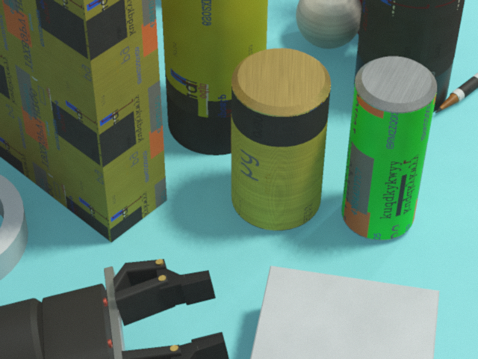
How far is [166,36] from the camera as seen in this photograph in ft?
2.731

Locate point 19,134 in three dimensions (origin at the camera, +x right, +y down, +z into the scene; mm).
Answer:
(-159, -32, 840)

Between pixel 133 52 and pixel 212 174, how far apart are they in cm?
16.9

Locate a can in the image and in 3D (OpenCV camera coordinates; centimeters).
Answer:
[278, 137], at (2.6, -2.7, 76.6)

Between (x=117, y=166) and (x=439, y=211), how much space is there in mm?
241

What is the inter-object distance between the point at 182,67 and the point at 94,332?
245 millimetres

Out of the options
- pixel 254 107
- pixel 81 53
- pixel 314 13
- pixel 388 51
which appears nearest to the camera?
pixel 81 53

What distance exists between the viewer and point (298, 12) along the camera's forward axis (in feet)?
3.131

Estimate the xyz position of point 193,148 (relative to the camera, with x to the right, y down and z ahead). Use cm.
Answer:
(-3.5, -2.4, 89.1)

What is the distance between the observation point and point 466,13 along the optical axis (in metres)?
1.010

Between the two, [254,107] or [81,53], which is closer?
[81,53]

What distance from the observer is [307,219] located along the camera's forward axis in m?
0.838

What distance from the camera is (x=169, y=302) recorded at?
70.4cm

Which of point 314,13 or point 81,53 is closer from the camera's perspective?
point 81,53

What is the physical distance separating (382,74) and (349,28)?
197 millimetres

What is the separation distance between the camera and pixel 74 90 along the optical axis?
2.433 ft

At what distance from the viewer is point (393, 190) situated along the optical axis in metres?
0.790

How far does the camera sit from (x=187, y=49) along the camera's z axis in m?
0.820
